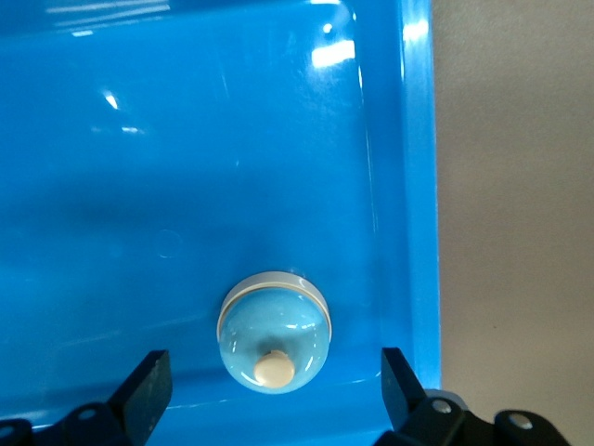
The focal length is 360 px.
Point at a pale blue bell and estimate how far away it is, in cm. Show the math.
Position in the image: (274, 333)
Edges: (274, 271), (274, 394)
Size in pixels = 394 − 271 = 123 px
Physical size ≈ 6.1 cm
Depth = focal length × physical size ÷ size in pixels = 360 × 6.1 ÷ 123 = 17.9 cm
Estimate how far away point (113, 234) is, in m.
0.192
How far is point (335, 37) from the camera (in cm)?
16.8
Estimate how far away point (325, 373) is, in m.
0.220
